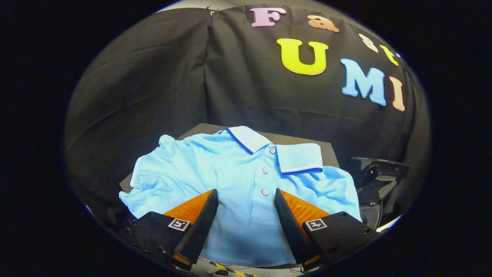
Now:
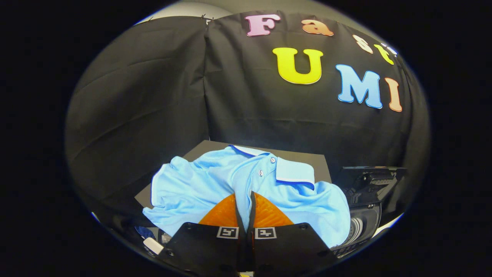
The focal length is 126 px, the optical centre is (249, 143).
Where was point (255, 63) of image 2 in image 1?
[258, 52]
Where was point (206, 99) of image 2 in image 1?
[206, 86]
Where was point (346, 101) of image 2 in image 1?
[350, 94]
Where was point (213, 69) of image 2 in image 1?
[215, 57]
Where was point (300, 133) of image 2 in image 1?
[301, 124]
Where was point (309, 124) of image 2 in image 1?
[311, 115]
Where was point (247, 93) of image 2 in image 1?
[249, 81]
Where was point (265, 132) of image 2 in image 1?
[265, 122]
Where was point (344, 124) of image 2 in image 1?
[347, 118]
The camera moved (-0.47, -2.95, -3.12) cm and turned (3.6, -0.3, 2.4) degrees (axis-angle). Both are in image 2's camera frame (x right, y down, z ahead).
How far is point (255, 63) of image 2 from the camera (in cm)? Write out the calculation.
Match in image 1: (258, 52)
Lens distortion: too large to triangulate
Depth ≈ 63.6 cm
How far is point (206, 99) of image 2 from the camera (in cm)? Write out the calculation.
Match in image 1: (206, 86)
Lens distortion: too large to triangulate
Depth ≈ 73.1 cm
